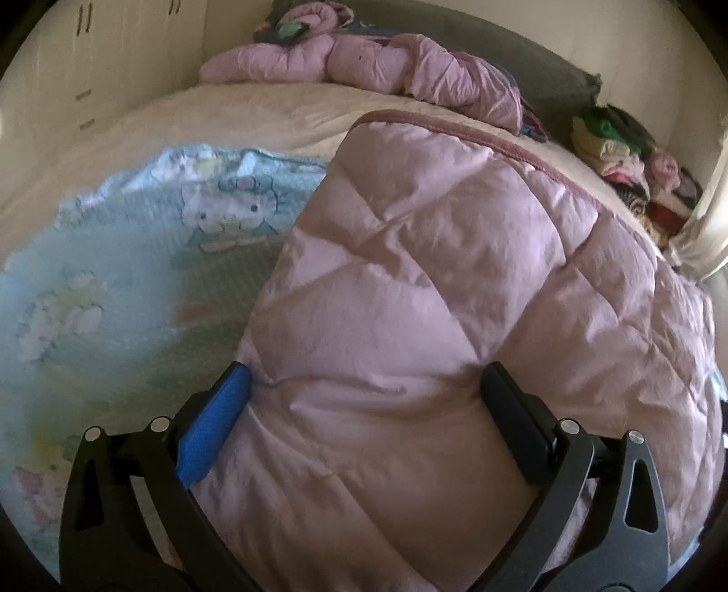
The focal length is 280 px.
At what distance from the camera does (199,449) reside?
61 mm

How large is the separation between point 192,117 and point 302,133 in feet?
1.105

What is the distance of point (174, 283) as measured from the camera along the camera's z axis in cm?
17.1

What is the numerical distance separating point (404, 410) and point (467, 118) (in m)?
1.054

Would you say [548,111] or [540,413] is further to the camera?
[548,111]

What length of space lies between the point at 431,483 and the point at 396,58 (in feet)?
3.881

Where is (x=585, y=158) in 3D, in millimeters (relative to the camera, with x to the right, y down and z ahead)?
(1258, -745, 1073)

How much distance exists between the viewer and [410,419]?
9.5cm

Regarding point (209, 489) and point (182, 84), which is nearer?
point (209, 489)

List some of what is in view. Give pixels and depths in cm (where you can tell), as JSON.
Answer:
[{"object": "pink quilted jacket", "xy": [432, 283]}, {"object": "bed", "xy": [282, 114], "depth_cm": 51.4}]

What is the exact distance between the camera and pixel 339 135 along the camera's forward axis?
418mm

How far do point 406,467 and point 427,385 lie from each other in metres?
0.033

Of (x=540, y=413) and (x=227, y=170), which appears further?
(x=227, y=170)

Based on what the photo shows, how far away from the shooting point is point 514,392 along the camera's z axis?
83mm

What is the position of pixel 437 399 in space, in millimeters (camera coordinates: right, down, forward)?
(28, 42, 99)

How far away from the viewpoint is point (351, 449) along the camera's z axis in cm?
8.9

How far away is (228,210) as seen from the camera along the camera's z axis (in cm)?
22.7

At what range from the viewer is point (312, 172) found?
250 millimetres
